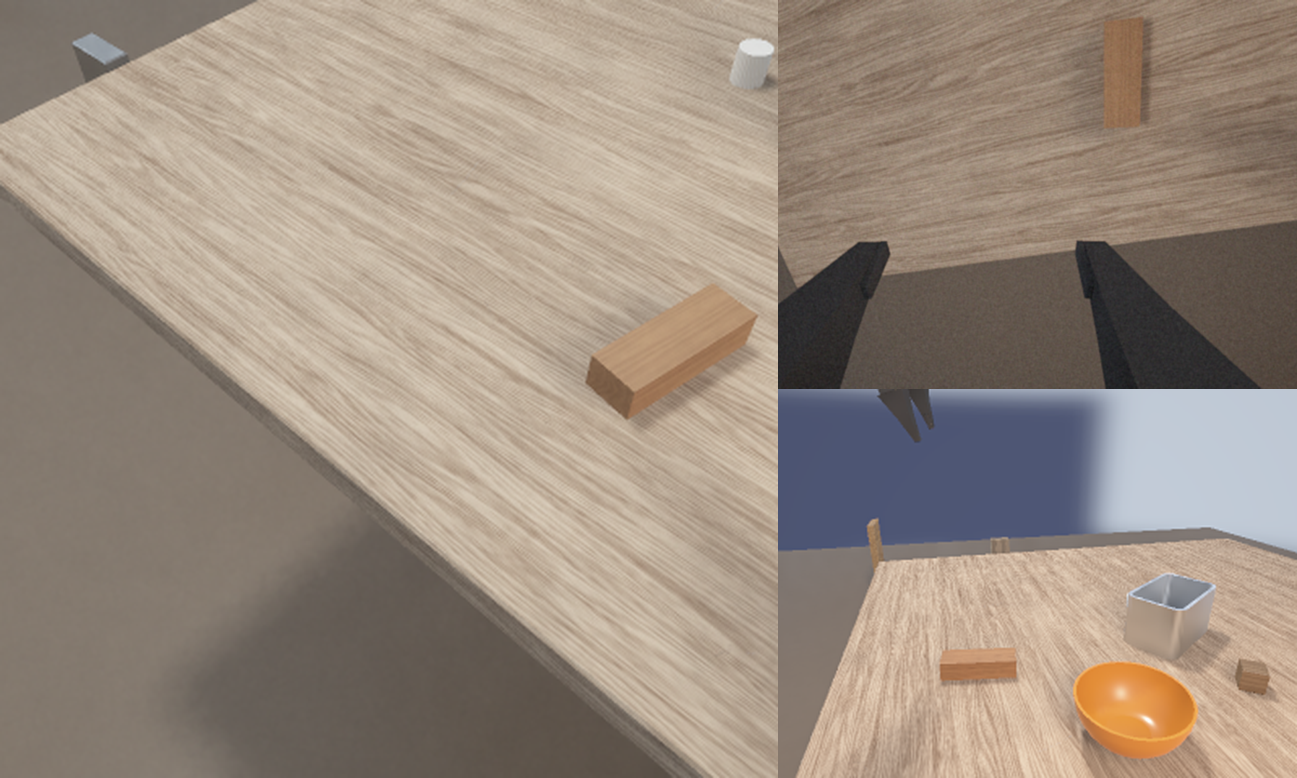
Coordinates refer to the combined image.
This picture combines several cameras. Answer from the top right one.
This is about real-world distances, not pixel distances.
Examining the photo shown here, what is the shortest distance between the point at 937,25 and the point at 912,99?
9.3 centimetres

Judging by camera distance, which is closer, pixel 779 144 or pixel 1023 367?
pixel 779 144

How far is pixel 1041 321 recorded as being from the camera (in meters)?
1.61

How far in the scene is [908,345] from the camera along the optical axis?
5.960 feet

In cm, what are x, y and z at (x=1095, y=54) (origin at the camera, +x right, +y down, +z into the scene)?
(6.0, -14.8, 36.6)

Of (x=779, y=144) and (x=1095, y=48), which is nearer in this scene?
(x=1095, y=48)

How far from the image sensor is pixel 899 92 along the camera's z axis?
41.6cm

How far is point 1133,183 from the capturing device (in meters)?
0.40

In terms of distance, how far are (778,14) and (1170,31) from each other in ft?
1.56

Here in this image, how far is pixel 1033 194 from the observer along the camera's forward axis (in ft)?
1.39

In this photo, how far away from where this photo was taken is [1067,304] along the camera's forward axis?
155.9 centimetres

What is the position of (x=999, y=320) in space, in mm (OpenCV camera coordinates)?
(-192, 617, 1653)

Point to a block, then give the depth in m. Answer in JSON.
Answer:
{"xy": [1122, 72], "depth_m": 0.343}

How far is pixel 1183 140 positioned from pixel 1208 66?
2.98 inches

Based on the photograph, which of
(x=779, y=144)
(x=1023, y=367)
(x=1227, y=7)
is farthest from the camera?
(x=1023, y=367)

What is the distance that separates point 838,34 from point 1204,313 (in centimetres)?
156.0

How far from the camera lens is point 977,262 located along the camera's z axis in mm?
468

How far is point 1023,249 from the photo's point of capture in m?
0.45
